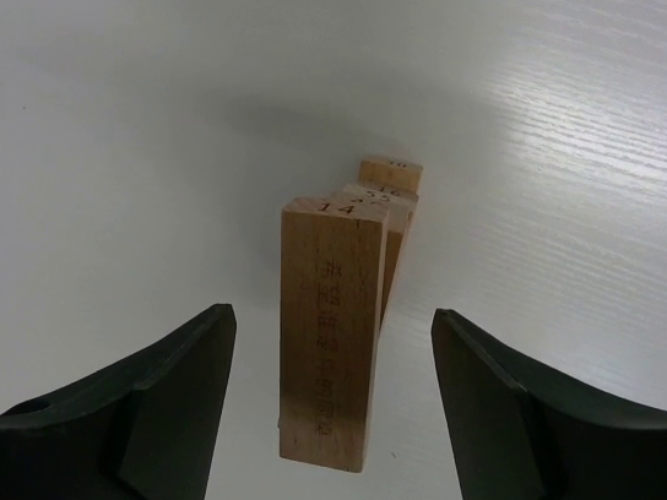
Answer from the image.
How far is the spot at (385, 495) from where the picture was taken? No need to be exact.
Approx. 26 cm.
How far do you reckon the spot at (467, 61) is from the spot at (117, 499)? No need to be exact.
Approx. 18 cm.
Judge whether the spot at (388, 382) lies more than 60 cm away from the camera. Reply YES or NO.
NO.
